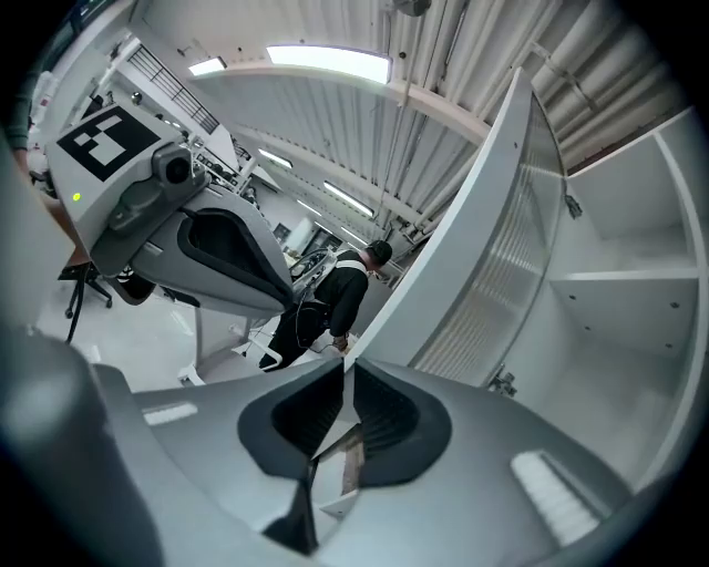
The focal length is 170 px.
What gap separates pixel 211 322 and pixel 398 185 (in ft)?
9.189

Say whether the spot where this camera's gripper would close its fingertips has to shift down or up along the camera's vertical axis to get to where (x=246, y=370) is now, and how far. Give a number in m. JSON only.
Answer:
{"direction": "down", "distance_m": 0.539}

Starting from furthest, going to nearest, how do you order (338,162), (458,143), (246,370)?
(338,162) > (458,143) > (246,370)

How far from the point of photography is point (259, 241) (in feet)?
0.405

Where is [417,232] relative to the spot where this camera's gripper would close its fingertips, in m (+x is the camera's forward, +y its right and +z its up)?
(2.548, 1.081, 0.830)

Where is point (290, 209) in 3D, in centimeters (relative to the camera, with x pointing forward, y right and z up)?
(495.0, -197.6, 218.3)

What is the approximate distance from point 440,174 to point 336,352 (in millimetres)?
2188

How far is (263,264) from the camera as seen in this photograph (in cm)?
12.1

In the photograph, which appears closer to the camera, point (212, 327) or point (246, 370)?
point (212, 327)

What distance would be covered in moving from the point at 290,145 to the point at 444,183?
3.183 meters

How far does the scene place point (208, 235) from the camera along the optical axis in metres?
0.106

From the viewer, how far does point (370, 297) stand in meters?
2.304

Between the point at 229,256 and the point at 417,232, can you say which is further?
the point at 417,232

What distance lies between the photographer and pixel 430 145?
4.531 ft

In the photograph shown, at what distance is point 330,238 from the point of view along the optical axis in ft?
17.873

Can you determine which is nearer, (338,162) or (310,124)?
(310,124)

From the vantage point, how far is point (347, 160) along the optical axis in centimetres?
255.5

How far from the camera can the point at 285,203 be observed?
493.5 cm

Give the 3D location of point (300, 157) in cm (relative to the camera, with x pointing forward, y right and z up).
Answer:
(292.6, -106.7, 247.2)

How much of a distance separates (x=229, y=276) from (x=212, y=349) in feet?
3.252

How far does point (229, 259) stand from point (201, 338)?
813mm

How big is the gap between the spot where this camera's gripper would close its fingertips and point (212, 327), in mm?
901

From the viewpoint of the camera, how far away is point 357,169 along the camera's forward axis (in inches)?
106.49

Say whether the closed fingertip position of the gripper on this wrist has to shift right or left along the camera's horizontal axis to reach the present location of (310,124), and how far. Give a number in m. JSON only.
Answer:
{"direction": "left", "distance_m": 0.659}

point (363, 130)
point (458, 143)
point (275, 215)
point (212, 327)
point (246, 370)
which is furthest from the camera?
point (275, 215)

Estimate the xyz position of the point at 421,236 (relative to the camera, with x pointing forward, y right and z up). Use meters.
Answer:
(2.483, 1.075, 0.658)
